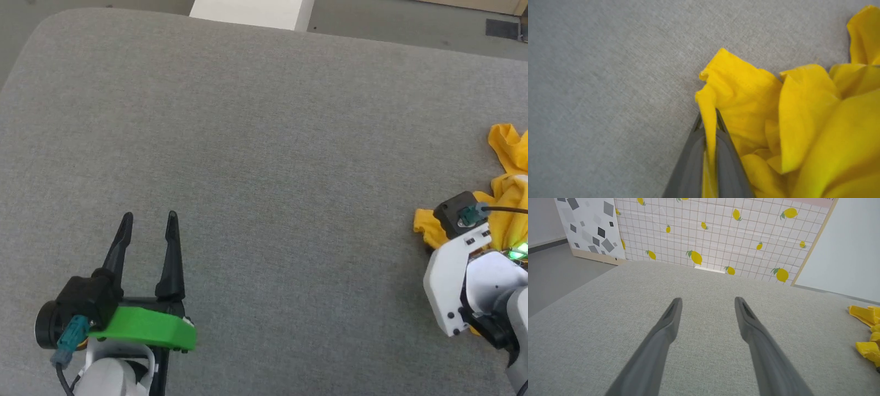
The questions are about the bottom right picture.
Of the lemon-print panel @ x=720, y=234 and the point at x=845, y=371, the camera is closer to the point at x=845, y=371.
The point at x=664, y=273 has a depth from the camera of 379 mm.
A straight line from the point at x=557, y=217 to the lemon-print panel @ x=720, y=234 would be 1624 mm long.
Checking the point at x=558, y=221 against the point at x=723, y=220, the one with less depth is the point at x=723, y=220.
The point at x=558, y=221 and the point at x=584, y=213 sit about 700 mm from each other.
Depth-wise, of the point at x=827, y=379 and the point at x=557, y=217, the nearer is the point at x=827, y=379.
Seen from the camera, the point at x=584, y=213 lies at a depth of 908 mm.
